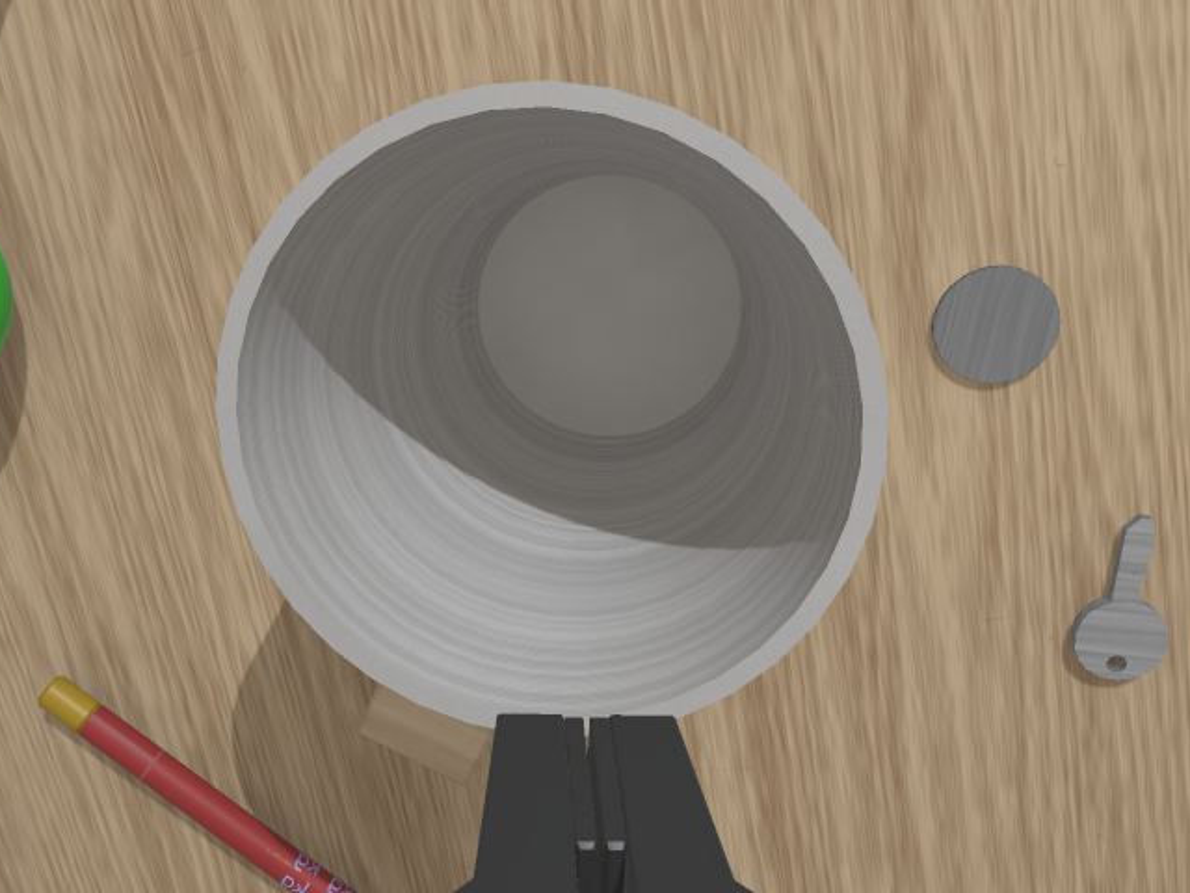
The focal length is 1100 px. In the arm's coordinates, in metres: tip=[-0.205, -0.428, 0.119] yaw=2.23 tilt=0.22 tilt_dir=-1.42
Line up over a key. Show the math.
Key: pixel (1123, 614)
Where the gripper would land: (643, 488)
Offset right in the picture ≈ 0.101 m
Offset up in the picture ≈ -0.029 m
Picture right, in the arm's axes = (cos(yaw), sin(yaw)) = (cos(2.23), sin(2.23)) = (-0.612, 0.790)
Picture up, in the arm's axes = (-sin(yaw), cos(yaw)) = (-0.790, -0.612)
Move = offset right × picture right + offset up × picture up = 0.101 × (-0.612, 0.790) + (-0.029) × (-0.790, -0.612) = (-0.039, 0.098) m
Goal = tip + move = (-0.205, -0.428) + (-0.039, 0.098) = (-0.244, -0.330) m
Length of the move = √((-0.039)² + 0.098²) = 0.105 m
Lined up to begin with (within 0.02 m)? 0.105 ≥ 0.02, so no
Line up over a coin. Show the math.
Coin: pixel (995, 324)
Where the gripper would land: (643, 488)
Offset right in the picture ≈ 0.067 m
Offset up in the picture ≈ 0.031 m
Picture right, in the arm's axes = (cos(yaw), sin(yaw)) = (cos(2.23), sin(2.23)) = (-0.612, 0.790)
Picture up, in the arm's axes = (-sin(yaw), cos(yaw)) = (-0.790, -0.612)
Move = offset right × picture right + offset up × picture up = 0.067 × (-0.612, 0.790) + 0.031 × (-0.790, -0.612) = (-0.065, 0.034) m
Goal = tip + move = (-0.205, -0.428) + (-0.065, 0.034) = (-0.270, -0.394) m
Length of the move = √((-0.065)² + 0.034²) = 0.073 m
Lined up to begin with (within 0.02 m)? 0.073 ≥ 0.02, so no
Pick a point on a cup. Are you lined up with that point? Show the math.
Cup: pixel (551, 406)
Where the gripper would land: (643, 488)
Offset right in the picture ≈ -0.022 m
Offset up in the picture ≈ 0.009 m
Picture right, in the arm's axes = (cos(yaw), sin(yaw)) = (cos(2.23), sin(2.23)) = (-0.612, 0.790)
Picture up, in the arm's axes = (-sin(yaw), cos(yaw)) = (-0.790, -0.612)
Move = offset right × picture right + offset up × picture up = -0.022 × (-0.612, 0.790) + 0.009 × (-0.790, -0.612) = (0.006, -0.023) m
Goal = tip + move = (-0.205, -0.428) + (0.006, -0.023) = (-0.199, -0.451) m
Length of the move = √(0.006² + (-0.023)²) = 0.024 m
Lined up (within 0.02 m)? 0.024 ≥ 0.02, so no
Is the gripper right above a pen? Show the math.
Pen: pixel (186, 789)
Where the gripper would land: (643, 488)
Offset right in the picture ≈ -0.115 m
Offset up in the picture ≈ -0.102 m
Picture right, in the arm's axes = (cos(yaw), sin(yaw)) = (cos(2.23), sin(2.23)) = (-0.612, 0.790)
Picture up, in the arm's axes = (-sin(yaw), cos(yaw)) = (-0.790, -0.612)
Move = offset right × picture right + offset up × picture up = -0.115 × (-0.612, 0.790) + (-0.102) × (-0.790, -0.612) = (0.151, -0.028) m
Goal = tip + move = (-0.205, -0.428) + (0.151, -0.028) = (-0.054, -0.456) m
Length of the move = √(0.151² + (-0.028)²) = 0.154 m
Lined up (within 0.02 m)? 0.154 ≥ 0.02, so no
